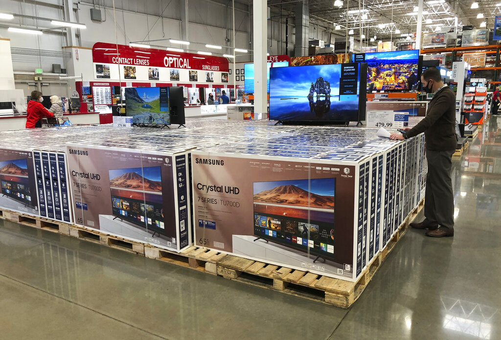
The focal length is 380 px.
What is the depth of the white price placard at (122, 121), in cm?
657.8
